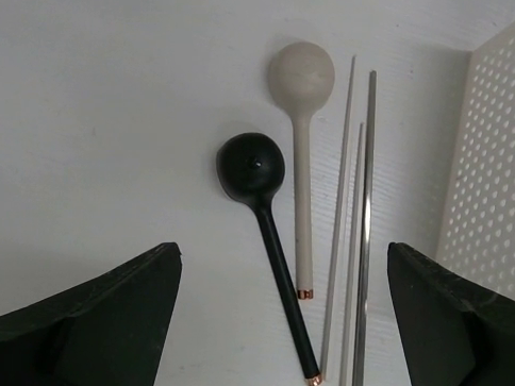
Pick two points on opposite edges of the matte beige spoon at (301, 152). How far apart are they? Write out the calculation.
True size ≈ 17.3 cm
Opposite edges: (301, 43), (301, 298)
Size in the image = 298 − 43 = 255 px
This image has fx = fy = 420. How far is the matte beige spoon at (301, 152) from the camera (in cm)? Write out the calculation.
Depth = focal length × true size ÷ size in the image = 420 × 17.3 ÷ 255 = 28.5 cm
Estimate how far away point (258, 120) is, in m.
0.29
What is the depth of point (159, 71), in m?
0.28
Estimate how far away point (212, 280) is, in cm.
27.8
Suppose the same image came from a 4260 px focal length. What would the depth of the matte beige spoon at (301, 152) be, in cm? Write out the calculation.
Depth = focal length × true size ÷ size in the image = 4260 × 17.3 ÷ 255 = 289.0 cm
